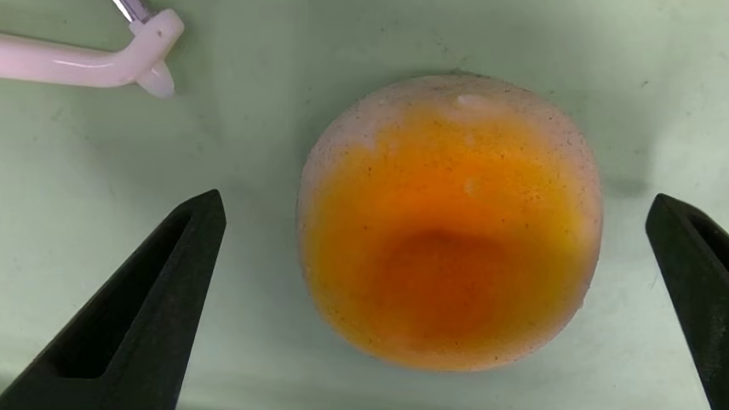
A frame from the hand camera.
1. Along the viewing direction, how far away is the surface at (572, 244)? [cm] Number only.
10.2
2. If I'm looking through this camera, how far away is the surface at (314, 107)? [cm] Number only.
12.7
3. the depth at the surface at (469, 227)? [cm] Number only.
9.9
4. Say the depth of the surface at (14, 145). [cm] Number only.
13.4
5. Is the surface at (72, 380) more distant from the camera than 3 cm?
Yes.
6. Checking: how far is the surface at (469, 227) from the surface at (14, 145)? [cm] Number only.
10.9
